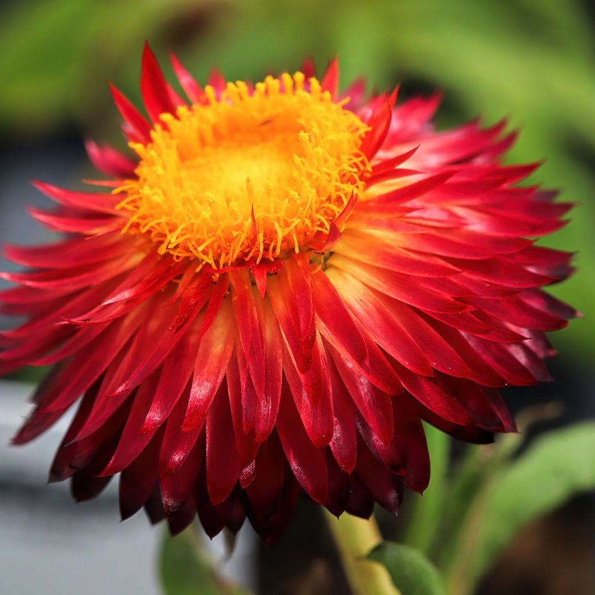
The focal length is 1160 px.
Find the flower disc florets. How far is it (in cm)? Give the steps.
Position in the image: (247, 172)
Endpoints: (129, 215), (365, 131)
Size in the image = sqrt((365 - 129)^2 + (215 - 131)^2) = 251 px
Physical size ≈ 2.3 cm
Depth = focal length * physical size / size in the image = 1160 * 2.3 / 251 = 10.6 cm
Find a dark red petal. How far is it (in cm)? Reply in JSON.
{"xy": [221, 450], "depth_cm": 9.3}
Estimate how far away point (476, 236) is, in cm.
10.1
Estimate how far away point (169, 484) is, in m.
0.092
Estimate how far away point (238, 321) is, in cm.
9.6
